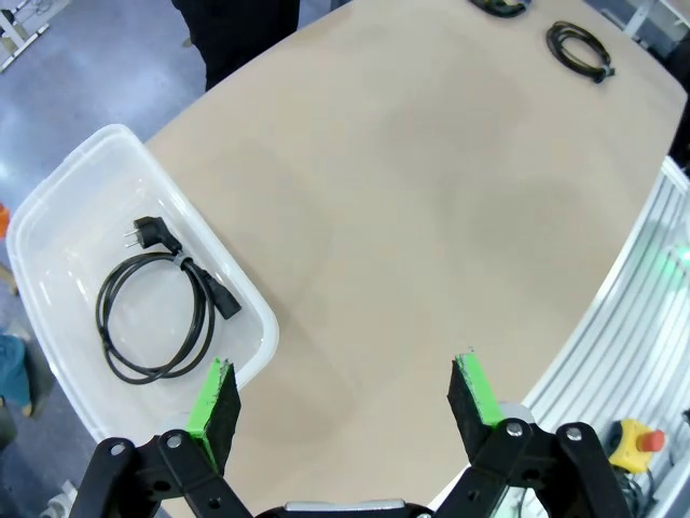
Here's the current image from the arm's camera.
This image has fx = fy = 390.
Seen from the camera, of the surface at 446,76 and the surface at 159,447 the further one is the surface at 446,76.
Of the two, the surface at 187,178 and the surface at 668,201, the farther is the surface at 668,201.
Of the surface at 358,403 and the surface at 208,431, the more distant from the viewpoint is the surface at 358,403.
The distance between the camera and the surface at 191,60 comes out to 165.0 centimetres.
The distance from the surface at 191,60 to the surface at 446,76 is 161.4 centimetres.
